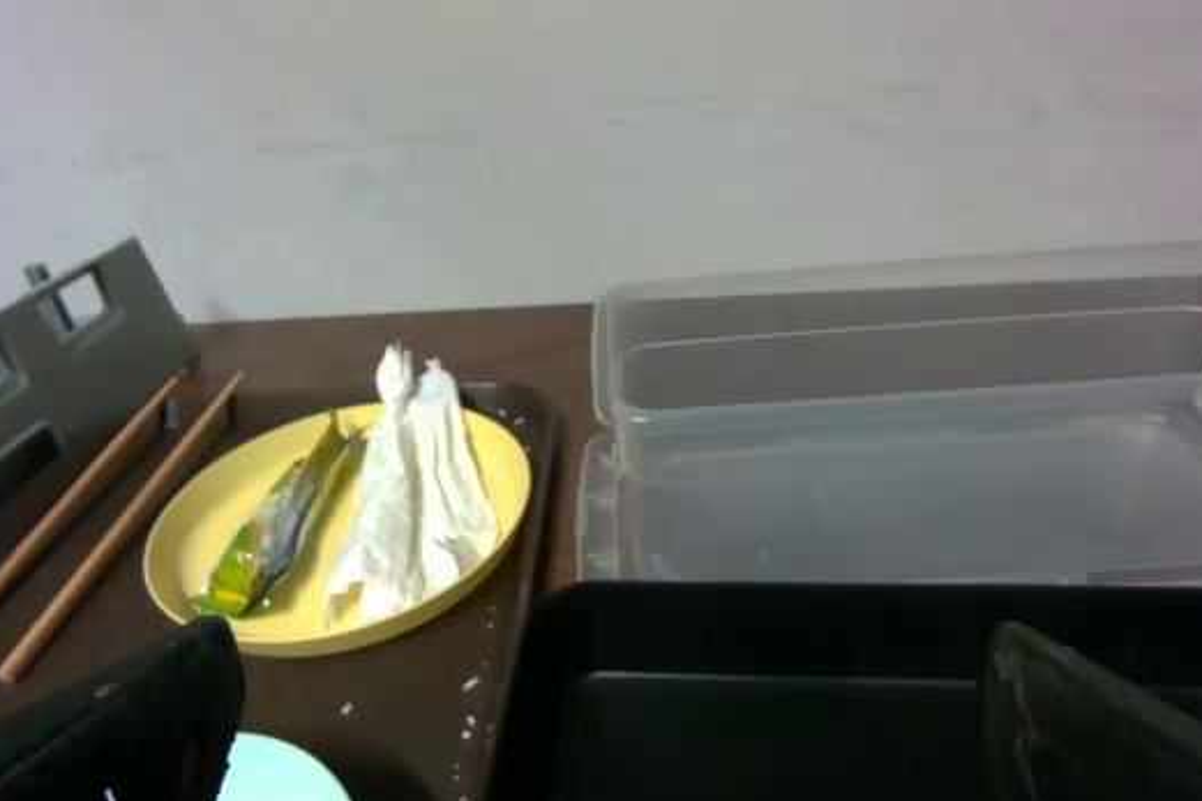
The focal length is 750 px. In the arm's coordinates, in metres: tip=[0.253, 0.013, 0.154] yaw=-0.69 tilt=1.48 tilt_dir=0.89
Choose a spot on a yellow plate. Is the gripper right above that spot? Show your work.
Yellow plate: at (280, 633)
Spot straight below the gripper: below the image
Offset right in the image ≈ -0.156 m
Offset up in the image ≈ 0.166 m
Image right, in the arm's axes = (cos(yaw), sin(yaw)) = (cos(-0.69), sin(-0.69)) = (0.771, -0.637)
Image up, in the arm's axes = (-sin(yaw), cos(yaw)) = (0.637, 0.771)
Move = offset right × image right + offset up × image up = -0.156 × (0.771, -0.637) + 0.166 × (0.637, 0.771) = (-0.015, 0.227) m
Target = tip + move = (0.253, 0.013) + (-0.015, 0.227) = (0.238, 0.240) m
Length of the move = √((-0.015)² + 0.227²) = 0.227 m
Lined up (within 0.02 m)? 0.227 ≥ 0.02, so no
